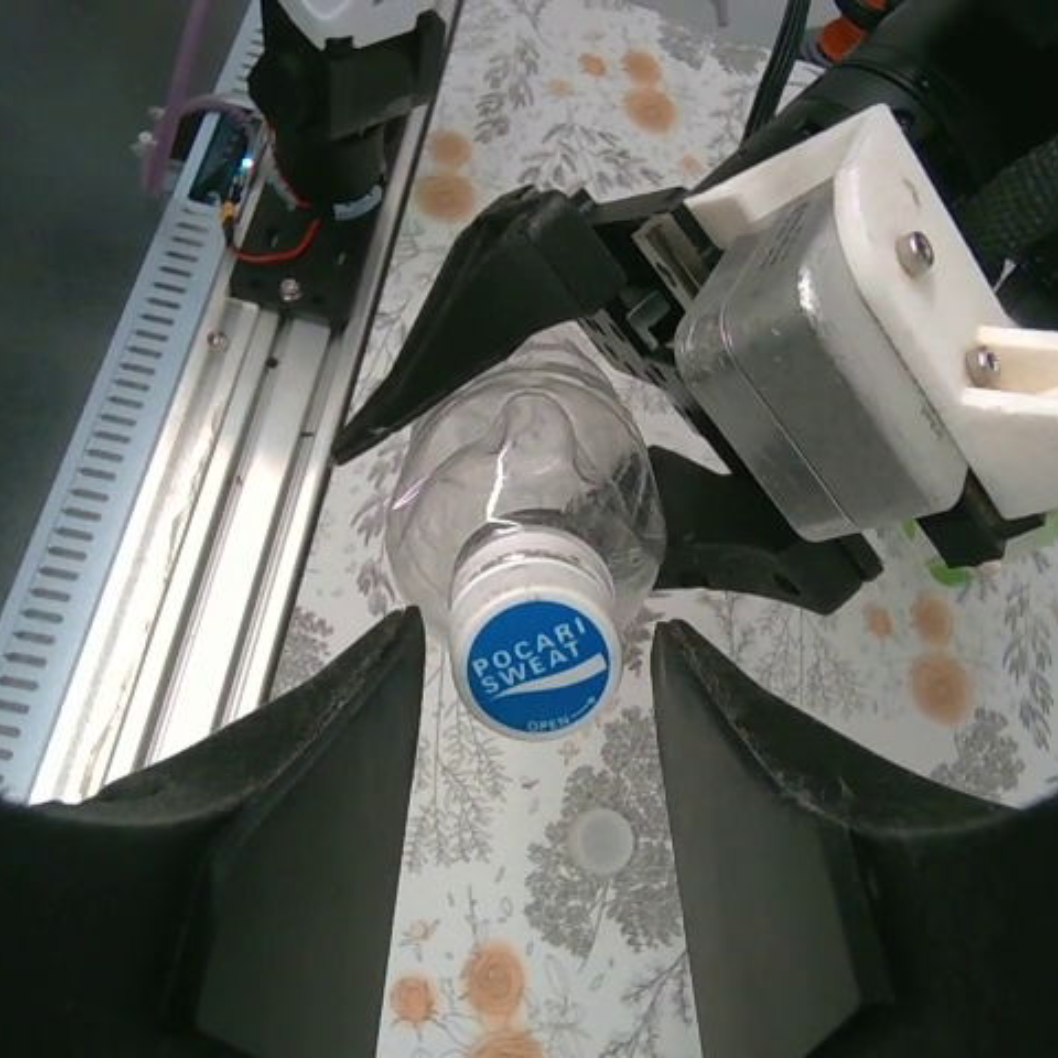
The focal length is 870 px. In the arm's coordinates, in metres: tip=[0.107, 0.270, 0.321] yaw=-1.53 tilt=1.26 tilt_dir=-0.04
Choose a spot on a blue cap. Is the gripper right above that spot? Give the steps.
Blue cap: at (536, 660)
Going straight down, the gripper lands at: (536, 636)
Offset right in the image ~ 0.000 m
Offset up in the image ~ -0.005 m
Image right, in the arm's axes = (cos(yaw), sin(yaw)) = (cos(-1.53), sin(-1.53)) = (0.041, -0.999)
Image up, in the arm's axes = (-sin(yaw), cos(yaw)) = (0.999, 0.041)
Move = offset right * image right + offset up * image up = 0.000 * (0.041, -0.999) + (-0.005) * (0.999, 0.041) = (-0.005, 0.000) m
New position = tip + move = (0.107, 0.270) + (-0.005, 0.000) = (0.102, 0.270) m
Distance to move = sqrt((-0.005)**2 + 0.000**2) = 0.005 m
Lined up (within 0.02 m)? 0.005 < 0.02, so yes
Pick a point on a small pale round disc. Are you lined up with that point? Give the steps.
Small pale round disc: at (602, 836)
Going straight down, the gripper lands at: (536, 636)
Offset right in the image ~ 0.110 m
Offset up in the image ~ -0.021 m
Image right, in the arm's axes = (cos(yaw), sin(yaw)) = (cos(-1.53), sin(-1.53)) = (0.041, -0.999)
Image up, in the arm's axes = (-sin(yaw), cos(yaw)) = (0.999, 0.041)
Move = offset right * image right + offset up * image up = 0.110 * (0.041, -0.999) + (-0.021) * (0.999, 0.041) = (-0.016, -0.111) m
New position = tip + move = (0.107, 0.270) + (-0.016, -0.111) = (0.091, 0.159) m
Distance to move = sqrt((-0.016)**2 + (-0.111)**2) = 0.112 m
Lined up (within 0.02 m)? 0.112 >= 0.02, so no
